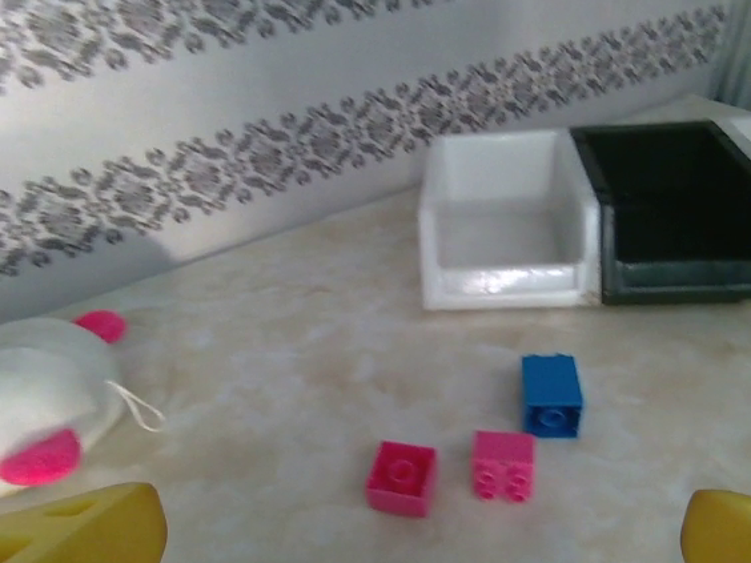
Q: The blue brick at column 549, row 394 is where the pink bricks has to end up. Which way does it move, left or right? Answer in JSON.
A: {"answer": "right"}
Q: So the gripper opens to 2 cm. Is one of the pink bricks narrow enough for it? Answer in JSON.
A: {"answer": false}
